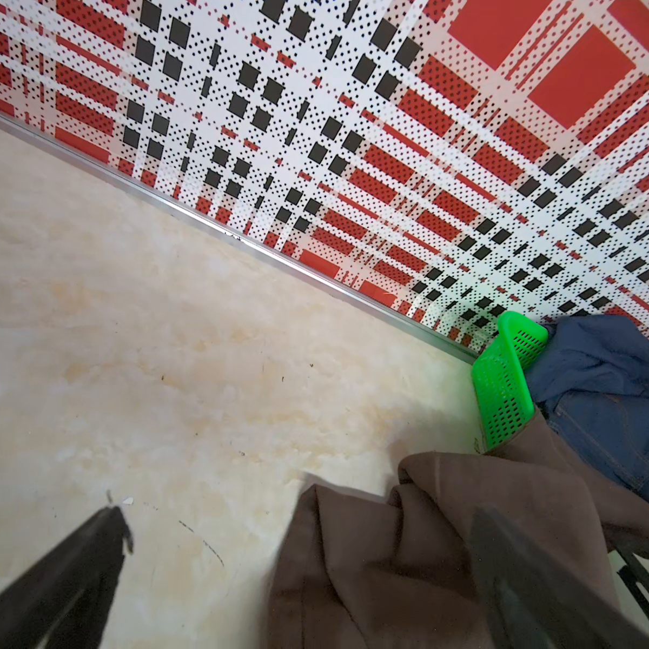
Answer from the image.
Advance the TCP 20 cm along its approach direction: would it remain short of the brown cloth at (373, 580)?
Answer:
no
How much do the fingers need to go left or right to get in line with the brown cloth at (373, 580) in cm?
Answer:
Centering the tool tip on the brown cloth at (373, 580) calls for a sideways translation of 6.9 cm to the right.
